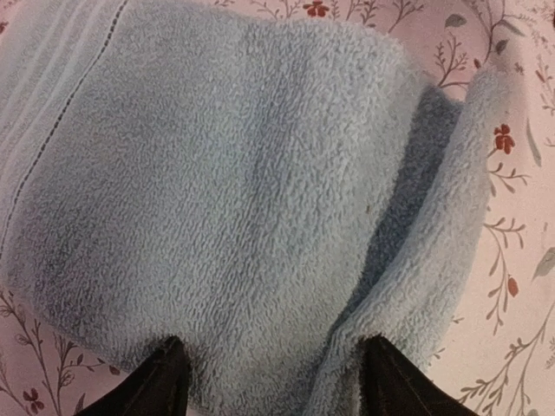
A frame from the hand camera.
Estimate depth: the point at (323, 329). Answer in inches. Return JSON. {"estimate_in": 3.7}
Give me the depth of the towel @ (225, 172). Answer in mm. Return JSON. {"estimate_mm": 102}
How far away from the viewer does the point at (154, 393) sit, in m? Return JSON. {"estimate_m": 0.066}
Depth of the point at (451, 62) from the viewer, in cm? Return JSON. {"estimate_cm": 13.1}
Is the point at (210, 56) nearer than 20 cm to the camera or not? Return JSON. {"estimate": true}
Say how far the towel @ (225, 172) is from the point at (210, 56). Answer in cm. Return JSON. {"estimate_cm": 5.1}
